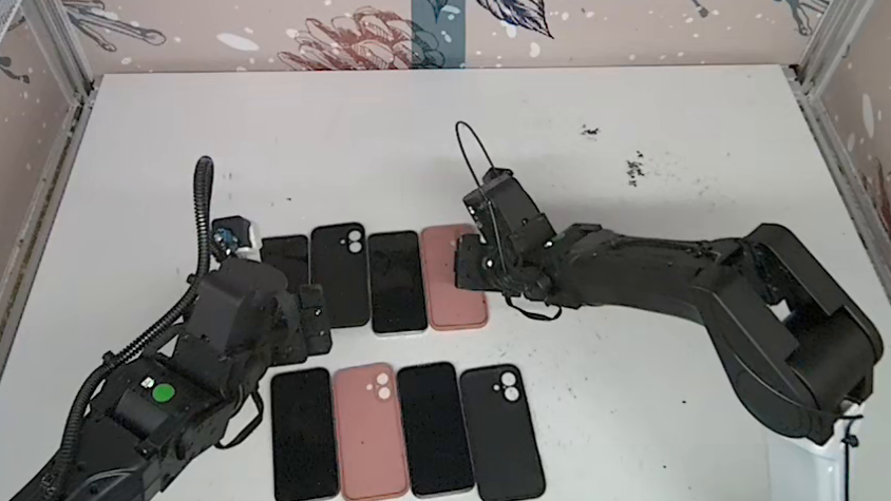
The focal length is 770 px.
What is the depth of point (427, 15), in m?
1.220
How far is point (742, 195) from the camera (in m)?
1.095
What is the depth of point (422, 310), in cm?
96.8
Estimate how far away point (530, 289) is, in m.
0.749
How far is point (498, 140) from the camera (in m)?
1.170
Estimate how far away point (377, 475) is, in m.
0.838
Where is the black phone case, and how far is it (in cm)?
(503, 441), 86.3 cm
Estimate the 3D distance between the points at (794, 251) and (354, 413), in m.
0.522
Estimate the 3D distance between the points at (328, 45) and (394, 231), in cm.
36.8
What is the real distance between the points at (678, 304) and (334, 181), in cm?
59.9
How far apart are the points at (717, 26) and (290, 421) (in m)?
0.888
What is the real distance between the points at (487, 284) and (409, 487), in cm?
23.8
